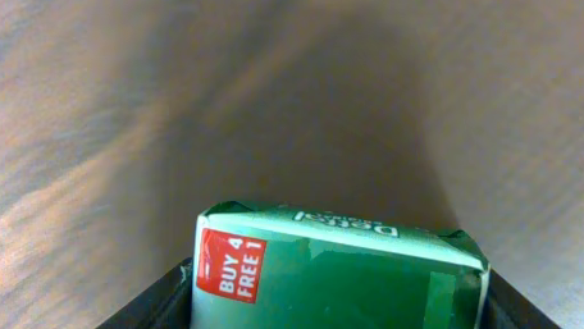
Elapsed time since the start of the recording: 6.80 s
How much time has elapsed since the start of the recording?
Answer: The elapsed time is 6.80 s.
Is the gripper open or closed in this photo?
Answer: The gripper is closed around a green package.
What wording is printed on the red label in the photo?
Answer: BUY 4 FREE 1
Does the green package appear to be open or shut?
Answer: The green package appears to be shut.
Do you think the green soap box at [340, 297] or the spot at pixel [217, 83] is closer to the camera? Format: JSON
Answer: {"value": "green soap box at [340, 297]"}
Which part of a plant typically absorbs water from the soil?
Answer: The roots
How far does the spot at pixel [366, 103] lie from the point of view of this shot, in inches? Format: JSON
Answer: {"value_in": 3.9}
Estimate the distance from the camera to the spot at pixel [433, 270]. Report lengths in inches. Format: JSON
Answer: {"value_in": 2.8}
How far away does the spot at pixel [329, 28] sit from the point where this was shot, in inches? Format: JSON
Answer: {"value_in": 3.9}
